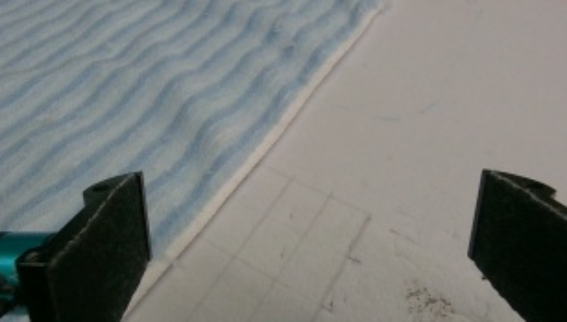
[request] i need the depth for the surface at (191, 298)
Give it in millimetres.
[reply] 149
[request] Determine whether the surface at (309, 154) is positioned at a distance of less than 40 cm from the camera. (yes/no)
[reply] yes
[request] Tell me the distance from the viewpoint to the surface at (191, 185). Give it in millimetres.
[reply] 184
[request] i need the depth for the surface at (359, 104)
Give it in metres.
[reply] 0.227
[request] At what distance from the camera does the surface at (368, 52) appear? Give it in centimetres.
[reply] 26.2
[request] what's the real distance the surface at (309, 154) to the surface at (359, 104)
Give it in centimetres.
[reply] 4.9
